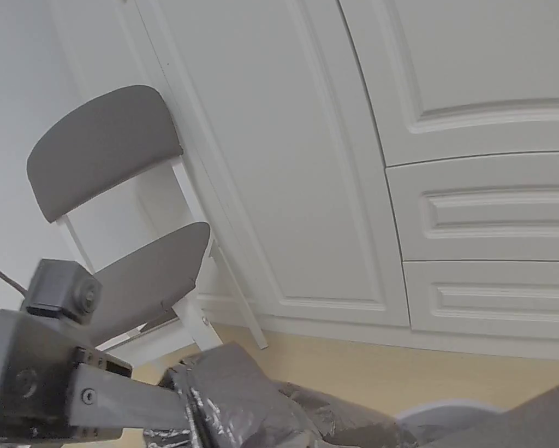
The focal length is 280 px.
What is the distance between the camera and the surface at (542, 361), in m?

roughly 0.408 m

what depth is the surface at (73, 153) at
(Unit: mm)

roughly 596 mm

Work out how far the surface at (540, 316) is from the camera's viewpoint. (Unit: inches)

roughly 15.3 in

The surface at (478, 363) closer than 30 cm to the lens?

no

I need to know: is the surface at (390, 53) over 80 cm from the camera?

no

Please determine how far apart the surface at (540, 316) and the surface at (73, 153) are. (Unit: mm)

roughly 1049 mm

